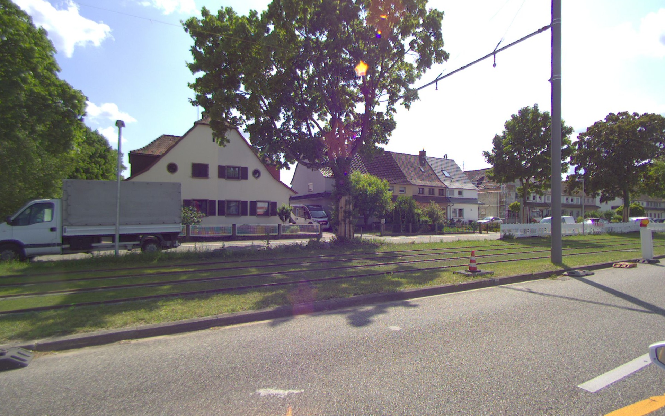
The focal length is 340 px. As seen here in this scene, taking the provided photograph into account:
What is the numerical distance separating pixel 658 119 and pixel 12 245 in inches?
1940

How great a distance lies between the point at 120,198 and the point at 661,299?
50.5 ft

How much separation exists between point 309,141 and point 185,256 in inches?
295

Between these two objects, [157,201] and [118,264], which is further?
[157,201]

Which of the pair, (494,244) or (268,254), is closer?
(268,254)

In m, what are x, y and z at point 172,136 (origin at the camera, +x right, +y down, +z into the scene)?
(-14.09, -6.13, 29.54)

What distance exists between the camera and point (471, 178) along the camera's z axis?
5754cm

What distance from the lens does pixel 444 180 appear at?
48402 millimetres

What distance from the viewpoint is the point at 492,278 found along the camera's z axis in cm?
811

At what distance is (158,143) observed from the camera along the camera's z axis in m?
28.2

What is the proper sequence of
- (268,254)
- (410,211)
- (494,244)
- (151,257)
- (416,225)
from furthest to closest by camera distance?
(416,225) > (410,211) > (494,244) > (268,254) > (151,257)

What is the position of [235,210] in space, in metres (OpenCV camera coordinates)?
(-8.34, 0.04, 28.66)

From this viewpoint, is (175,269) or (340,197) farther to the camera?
(340,197)

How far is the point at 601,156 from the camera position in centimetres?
3404

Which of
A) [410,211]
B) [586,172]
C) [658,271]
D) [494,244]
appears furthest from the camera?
[586,172]

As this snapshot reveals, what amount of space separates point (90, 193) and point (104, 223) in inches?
43.7

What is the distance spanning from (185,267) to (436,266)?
722 centimetres

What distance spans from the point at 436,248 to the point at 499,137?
1728 centimetres

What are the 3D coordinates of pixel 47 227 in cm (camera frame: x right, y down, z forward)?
(-973, 55, 1154)

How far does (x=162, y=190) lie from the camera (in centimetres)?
1331

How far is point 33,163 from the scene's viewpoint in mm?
19743

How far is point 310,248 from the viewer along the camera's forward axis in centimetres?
1465

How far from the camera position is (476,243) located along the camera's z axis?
1832 cm
